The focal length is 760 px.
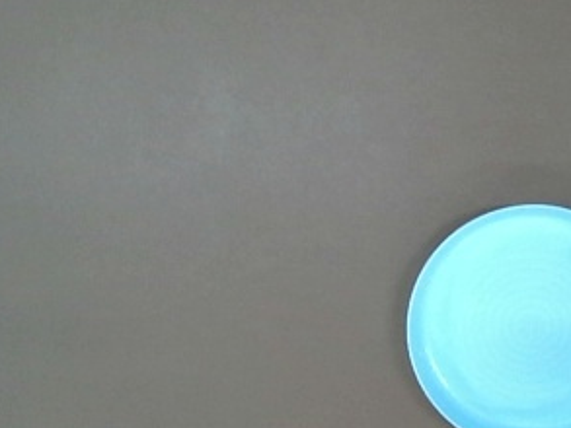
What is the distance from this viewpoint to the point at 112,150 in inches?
24.64

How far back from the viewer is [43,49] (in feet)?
2.088

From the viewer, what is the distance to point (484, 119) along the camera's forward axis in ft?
1.799

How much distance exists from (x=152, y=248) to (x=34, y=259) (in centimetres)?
10.1

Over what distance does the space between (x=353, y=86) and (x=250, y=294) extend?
0.179 m

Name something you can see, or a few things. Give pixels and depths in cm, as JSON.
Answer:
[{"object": "blue plate", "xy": [536, 325], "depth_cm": 53.9}]

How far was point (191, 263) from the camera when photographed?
2.013 ft

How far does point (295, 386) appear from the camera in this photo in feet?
1.956

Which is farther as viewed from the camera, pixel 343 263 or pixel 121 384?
pixel 121 384

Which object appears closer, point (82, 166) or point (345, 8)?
point (345, 8)

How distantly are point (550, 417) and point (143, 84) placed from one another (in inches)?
15.87

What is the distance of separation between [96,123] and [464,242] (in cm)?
30.1

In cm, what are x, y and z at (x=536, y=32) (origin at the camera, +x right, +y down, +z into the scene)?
(18.2, -13.3, 53.5)

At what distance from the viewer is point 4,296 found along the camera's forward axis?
657mm

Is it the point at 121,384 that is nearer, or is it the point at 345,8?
the point at 345,8

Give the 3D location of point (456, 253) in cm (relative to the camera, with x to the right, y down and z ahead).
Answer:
(12.7, 3.0, 55.0)

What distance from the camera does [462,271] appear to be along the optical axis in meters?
0.551

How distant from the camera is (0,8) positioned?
64.4 cm
